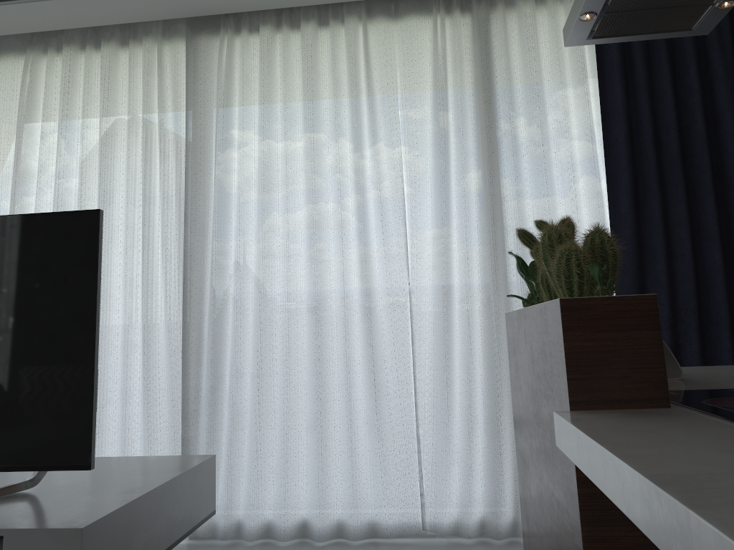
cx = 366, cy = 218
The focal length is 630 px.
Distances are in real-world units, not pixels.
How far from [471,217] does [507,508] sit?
1302 mm

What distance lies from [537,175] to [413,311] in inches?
34.1

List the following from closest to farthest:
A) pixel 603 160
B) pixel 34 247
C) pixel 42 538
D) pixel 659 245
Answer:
pixel 42 538
pixel 34 247
pixel 659 245
pixel 603 160

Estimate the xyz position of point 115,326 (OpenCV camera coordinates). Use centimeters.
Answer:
(-126, 54, 316)

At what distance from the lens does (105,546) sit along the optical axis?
1.53m

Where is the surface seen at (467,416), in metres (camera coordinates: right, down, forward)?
(0.45, 0.89, 2.83)

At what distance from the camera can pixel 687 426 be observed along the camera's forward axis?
931mm

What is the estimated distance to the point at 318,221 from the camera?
3.05 metres

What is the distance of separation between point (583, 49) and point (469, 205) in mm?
931

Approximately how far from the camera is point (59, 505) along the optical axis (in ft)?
5.43

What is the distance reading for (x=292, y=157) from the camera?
3.16 m

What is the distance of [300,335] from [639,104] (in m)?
1.93

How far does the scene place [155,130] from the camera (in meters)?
3.31

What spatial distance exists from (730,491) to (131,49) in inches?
135

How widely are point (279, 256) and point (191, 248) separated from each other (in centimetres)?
44

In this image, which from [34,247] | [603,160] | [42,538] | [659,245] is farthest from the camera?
[603,160]

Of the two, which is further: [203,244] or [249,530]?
[203,244]

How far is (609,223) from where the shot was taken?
2949 mm

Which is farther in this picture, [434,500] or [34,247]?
[434,500]

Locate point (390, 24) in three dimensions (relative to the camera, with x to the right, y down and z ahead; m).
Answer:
(0.12, -0.99, 3.23)

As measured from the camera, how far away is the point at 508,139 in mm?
3039

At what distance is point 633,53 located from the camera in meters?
2.99

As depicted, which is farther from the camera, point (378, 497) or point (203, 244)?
point (203, 244)
